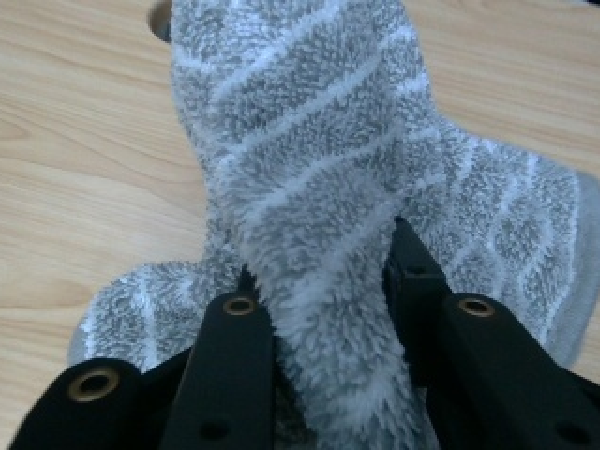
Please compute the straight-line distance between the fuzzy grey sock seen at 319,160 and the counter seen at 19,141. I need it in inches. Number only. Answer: 6.8
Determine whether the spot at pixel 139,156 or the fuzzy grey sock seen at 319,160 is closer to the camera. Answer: fuzzy grey sock seen at 319,160
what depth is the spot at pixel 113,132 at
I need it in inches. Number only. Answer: 7.6
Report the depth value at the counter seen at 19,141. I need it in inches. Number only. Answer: 7.5
